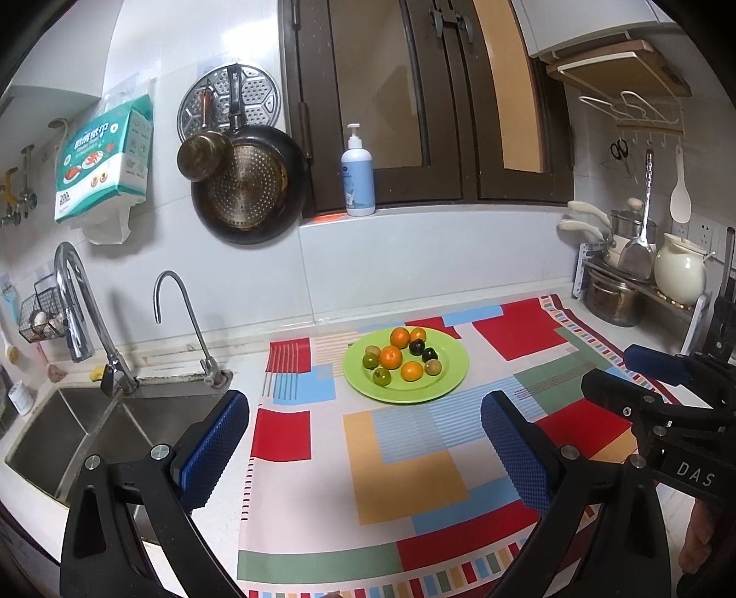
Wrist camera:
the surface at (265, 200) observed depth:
0.428 m.
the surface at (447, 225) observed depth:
0.537 m.
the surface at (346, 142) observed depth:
0.505 m.
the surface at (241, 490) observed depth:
0.275 m.
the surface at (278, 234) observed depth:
0.488 m.
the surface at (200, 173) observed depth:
0.351 m.
